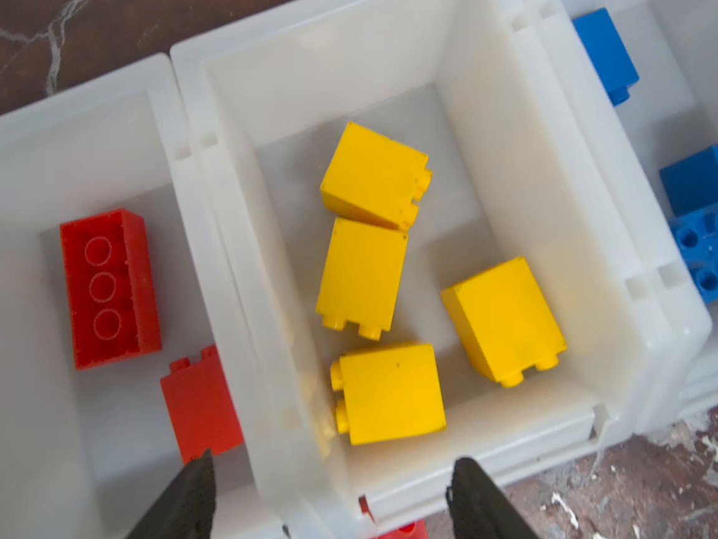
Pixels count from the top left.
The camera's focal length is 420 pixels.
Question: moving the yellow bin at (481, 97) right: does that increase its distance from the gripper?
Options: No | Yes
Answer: Yes

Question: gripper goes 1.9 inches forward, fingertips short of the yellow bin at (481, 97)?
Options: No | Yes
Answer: Yes

